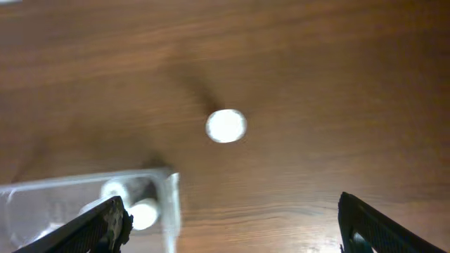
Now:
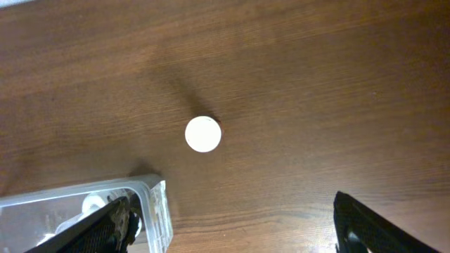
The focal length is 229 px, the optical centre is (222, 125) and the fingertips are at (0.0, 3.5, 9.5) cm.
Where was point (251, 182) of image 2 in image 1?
[259, 178]
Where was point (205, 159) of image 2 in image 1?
[217, 154]
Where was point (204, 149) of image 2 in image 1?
[226, 140]
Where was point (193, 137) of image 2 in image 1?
[215, 128]
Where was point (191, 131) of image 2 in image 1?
[216, 122]
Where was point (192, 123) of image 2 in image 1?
[215, 115]
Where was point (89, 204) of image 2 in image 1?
[109, 190]
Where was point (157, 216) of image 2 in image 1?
[171, 206]
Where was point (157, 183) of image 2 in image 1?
[170, 175]
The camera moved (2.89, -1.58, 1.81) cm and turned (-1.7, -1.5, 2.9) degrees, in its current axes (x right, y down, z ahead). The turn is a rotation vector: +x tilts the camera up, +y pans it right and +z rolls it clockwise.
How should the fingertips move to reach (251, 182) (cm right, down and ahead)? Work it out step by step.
Match in image 1: (259, 178)
Lens distortion: small
Corrected for the turn = (259, 178) rotated by (1.7, 1.5, -2.9) degrees = (267, 169)
Disparity in x = 267 - 251 = 16 px
Pixels from centre = 267 - 222 = 45 px
Depth = (focal length * move right - pixels from centre * move ahead) / disparity = (229 * 2.89 - 45 * 1.81) / 16 = (661.81 - 81.45) / 16 = 580.36 / 16 = 36.3 cm
Right of the camera = (x - centre x) * depth / focal length = (251 - 222) * 36.3 / 229 = 4.6 cm
Down from the camera = (y - centre y) * depth / focal length = (182 - 125) * 36.3 / 229 = 9.0 cm
From the fingertips = (right, down, depth) - fingertips = (4.6, 9.0, 36.3) - (0.0, 3.5, 9.5) = (4.6, 5.5, 26.8) cm
Would closing now pinch that exact spot? no
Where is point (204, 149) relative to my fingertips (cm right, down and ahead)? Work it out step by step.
Match in image 1: (226, 140)
Lens distortion: small
Corrected for the turn = (226, 140) rotated by (1.7, 1.5, -2.9) degrees = (233, 133)
Disparity in x = 233 - 204 = 29 px
Pixels from centre = 233 - 222 = 11 px
Depth = (focal length * move right - pixels from centre * move ahead) / disparity = (229 * 2.89 - 11 * 1.81) / 29 = (661.81 - 19.91) / 29 = 641.9 / 29 = 22.1 cm
Right of the camera = (x - centre x) * depth / focal length = (204 - 222) * 22.1 / 229 = -1.7 cm
Down from the camera = (y - centre y) * depth / focal length = (149 - 125) * 22.1 / 229 = 2.3 cm
From the fingertips = (right, down, depth) - fingertips = (-1.7, 2.3, 22.1) - (0.0, 3.5, 9.5) = (-1.7, -1.2, 12.6) cm
Would closing now pinch that exact spot? no
